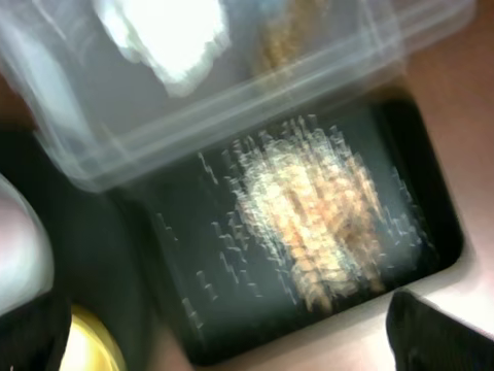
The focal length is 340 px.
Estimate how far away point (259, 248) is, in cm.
32.5
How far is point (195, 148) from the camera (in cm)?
32.2
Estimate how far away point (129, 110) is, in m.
0.321
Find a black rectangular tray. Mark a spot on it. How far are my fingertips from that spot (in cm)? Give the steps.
Where the fingertips would meet: at (225, 307), depth ≈ 9.5 cm
Black rectangular tray: at (233, 304), depth ≈ 32.3 cm
Ahead = object depth - fingertip depth = 32.3 - 9.5 = 22.8 cm
Right of the fingertips ≈ 0.6 cm
Down from the fingertips ≈ 8.1 cm
Total distance = √(ahead² + right² + down²) = √(22.8² + 0.6² + 8.1²) = 24.2 cm
